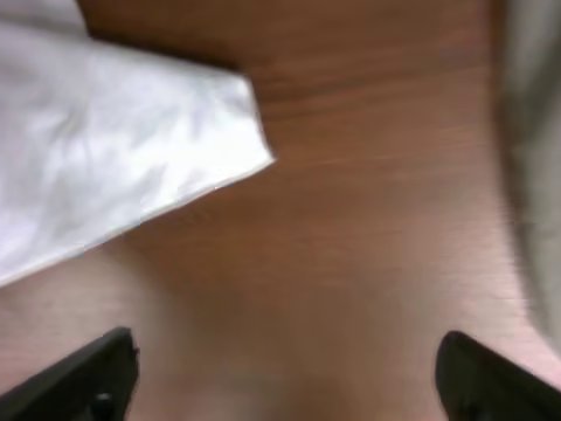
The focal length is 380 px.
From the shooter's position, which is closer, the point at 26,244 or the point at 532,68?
the point at 532,68

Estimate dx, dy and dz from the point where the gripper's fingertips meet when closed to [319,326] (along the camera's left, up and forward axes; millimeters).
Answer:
(-25, -44, 161)

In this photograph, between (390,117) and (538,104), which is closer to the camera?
(538,104)

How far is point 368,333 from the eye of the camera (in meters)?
0.250

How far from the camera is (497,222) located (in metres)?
0.208

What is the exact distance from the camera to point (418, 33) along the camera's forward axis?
0.184 meters

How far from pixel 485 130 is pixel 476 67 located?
0.032 m

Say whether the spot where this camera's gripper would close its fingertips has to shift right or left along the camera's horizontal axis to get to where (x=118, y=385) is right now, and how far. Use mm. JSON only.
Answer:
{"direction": "left", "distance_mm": 38}

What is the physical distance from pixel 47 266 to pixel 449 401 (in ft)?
0.956

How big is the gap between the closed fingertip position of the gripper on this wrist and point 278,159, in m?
0.141

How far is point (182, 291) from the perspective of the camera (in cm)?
26.8

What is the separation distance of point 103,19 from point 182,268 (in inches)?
6.23

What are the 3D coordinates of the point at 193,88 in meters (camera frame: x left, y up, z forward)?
(0.049, 0.069, 0.216)

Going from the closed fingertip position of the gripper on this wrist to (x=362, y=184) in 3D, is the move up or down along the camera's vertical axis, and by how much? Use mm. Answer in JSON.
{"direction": "up", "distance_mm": 50}

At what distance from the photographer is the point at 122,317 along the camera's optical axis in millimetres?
288

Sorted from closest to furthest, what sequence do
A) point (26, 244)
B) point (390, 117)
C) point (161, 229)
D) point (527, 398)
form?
1. point (527, 398)
2. point (390, 117)
3. point (161, 229)
4. point (26, 244)

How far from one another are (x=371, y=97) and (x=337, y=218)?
2.79 inches

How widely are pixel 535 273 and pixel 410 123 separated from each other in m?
0.105

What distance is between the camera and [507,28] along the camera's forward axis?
174 mm

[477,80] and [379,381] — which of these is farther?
[379,381]

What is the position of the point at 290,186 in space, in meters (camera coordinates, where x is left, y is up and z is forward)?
(-0.006, 0.014, 0.225)

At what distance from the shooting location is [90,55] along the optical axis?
221 millimetres

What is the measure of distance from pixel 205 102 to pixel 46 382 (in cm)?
17.8

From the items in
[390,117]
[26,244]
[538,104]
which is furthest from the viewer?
[26,244]

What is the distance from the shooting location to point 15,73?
23.5 centimetres

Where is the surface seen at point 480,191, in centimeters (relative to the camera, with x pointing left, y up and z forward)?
(-10.9, 1.0, 20.4)

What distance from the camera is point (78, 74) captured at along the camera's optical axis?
22.7cm
